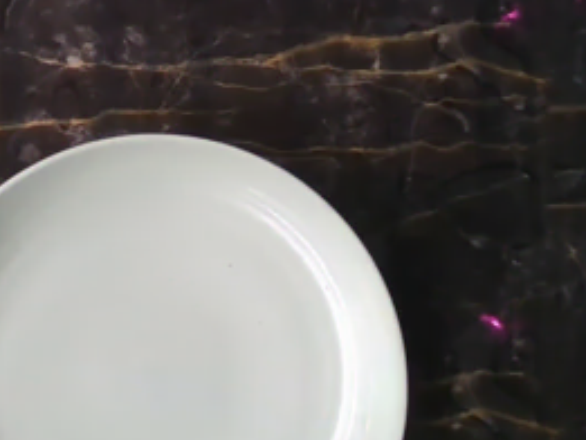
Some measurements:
* **distance from the point at (281, 14) to the point at (232, 243) (m):** 0.098
* **the point at (261, 63)–the point at (486, 185) distance (m):** 0.107
* **the point at (486, 185) camera range (m):** 0.431
